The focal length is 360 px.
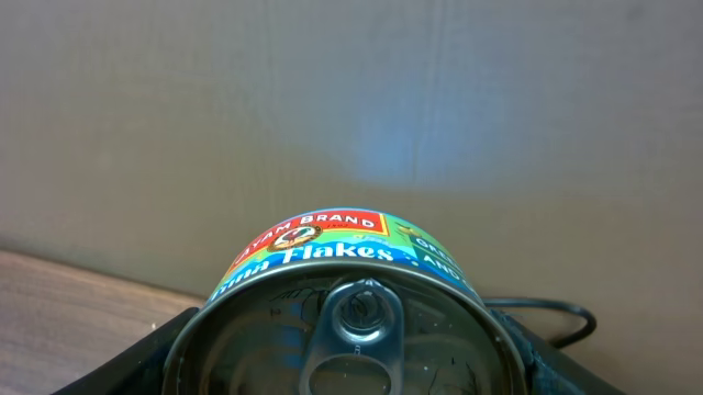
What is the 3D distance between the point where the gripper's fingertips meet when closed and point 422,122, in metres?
0.126

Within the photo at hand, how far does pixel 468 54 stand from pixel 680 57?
0.272 ft

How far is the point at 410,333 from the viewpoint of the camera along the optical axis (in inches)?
2.86

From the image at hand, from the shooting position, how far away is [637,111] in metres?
0.157

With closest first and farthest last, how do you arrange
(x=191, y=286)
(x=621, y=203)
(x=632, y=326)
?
(x=621, y=203) → (x=632, y=326) → (x=191, y=286)

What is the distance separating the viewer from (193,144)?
23.9 cm

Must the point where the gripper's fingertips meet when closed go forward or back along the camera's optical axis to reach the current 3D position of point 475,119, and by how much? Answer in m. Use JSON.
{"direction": "forward", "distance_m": 0.085}

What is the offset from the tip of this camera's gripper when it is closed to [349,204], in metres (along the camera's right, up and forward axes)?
(0.001, 0.030, 0.131)

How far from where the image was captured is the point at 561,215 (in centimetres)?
19.0

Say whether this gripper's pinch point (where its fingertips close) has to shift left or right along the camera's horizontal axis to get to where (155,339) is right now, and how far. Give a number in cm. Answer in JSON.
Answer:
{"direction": "left", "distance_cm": 4.0}

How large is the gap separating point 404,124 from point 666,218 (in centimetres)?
13.8

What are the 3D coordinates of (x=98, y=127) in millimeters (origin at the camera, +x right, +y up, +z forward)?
(-182, 50, 257)

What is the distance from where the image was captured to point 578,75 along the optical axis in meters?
0.157

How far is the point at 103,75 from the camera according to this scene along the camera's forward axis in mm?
233

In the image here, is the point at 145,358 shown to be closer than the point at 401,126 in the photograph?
Yes

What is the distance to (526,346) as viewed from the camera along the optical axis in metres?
0.073

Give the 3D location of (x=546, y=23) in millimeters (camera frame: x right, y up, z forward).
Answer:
(85, 74, 151)

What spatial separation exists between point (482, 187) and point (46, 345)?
1.054 feet

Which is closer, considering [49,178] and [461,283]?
[461,283]

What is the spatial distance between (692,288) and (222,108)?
282 millimetres

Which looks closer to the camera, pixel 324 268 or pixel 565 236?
pixel 324 268

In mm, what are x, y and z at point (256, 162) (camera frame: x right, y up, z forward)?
(-59, 22, 231)

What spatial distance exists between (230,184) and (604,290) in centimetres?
24.1

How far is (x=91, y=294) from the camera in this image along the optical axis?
0.987ft

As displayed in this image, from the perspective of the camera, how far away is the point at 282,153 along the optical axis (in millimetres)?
222

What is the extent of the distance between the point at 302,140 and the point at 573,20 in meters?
0.145

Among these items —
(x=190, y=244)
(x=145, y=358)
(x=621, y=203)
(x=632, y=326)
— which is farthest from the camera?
(x=190, y=244)
